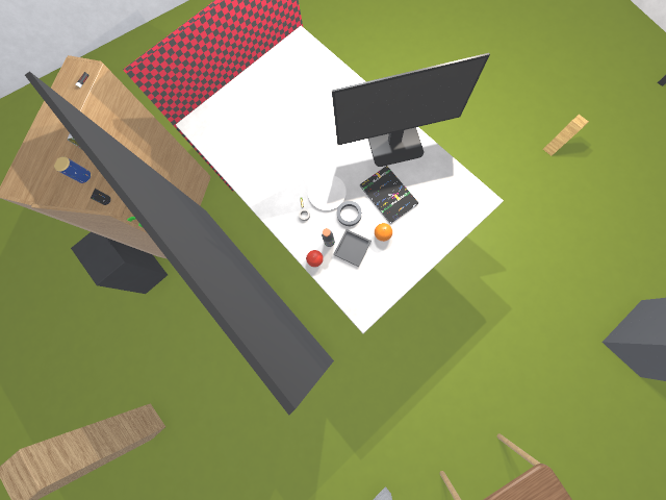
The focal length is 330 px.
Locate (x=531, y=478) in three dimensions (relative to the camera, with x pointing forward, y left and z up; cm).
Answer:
(140.3, -83.9, -96.6)

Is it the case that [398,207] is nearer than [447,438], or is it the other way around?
[398,207]

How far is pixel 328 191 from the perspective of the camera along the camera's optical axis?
1.442 metres

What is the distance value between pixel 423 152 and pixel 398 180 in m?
0.174

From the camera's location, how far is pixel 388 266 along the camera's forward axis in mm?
1349

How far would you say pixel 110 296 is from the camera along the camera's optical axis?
221.3cm

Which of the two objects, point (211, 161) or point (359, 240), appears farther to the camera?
point (211, 161)

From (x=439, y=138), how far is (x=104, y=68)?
193.2 cm

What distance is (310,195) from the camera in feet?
4.703

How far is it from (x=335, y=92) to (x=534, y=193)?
1.716 metres

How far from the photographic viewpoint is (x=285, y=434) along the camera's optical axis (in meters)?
1.935

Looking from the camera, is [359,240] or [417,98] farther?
[359,240]

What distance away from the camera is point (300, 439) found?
6.312 feet

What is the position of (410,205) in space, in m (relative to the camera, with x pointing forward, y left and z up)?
(1.387, -0.324, 0.185)

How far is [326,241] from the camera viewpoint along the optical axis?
129.7cm

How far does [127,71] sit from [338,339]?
166.6cm

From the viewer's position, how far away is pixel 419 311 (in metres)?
2.043
